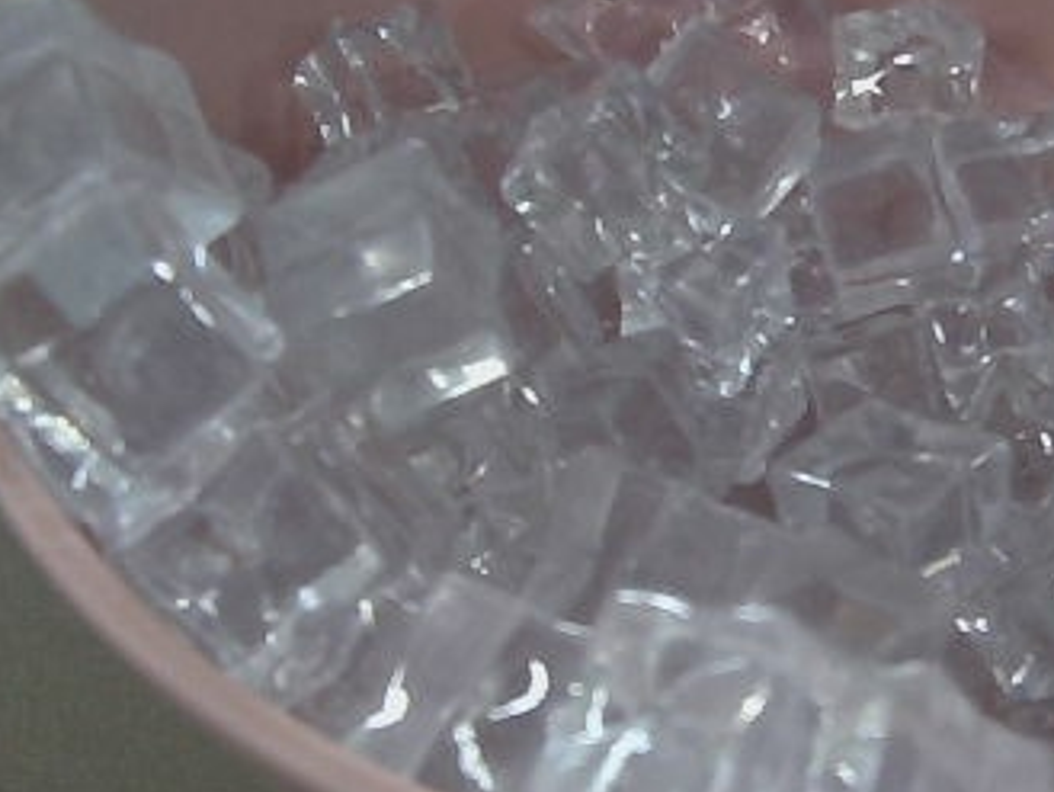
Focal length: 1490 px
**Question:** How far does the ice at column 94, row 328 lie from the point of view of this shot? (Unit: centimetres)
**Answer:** Estimated at 13.1 centimetres.

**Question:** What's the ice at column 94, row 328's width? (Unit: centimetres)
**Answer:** It's about 2.7 centimetres across.

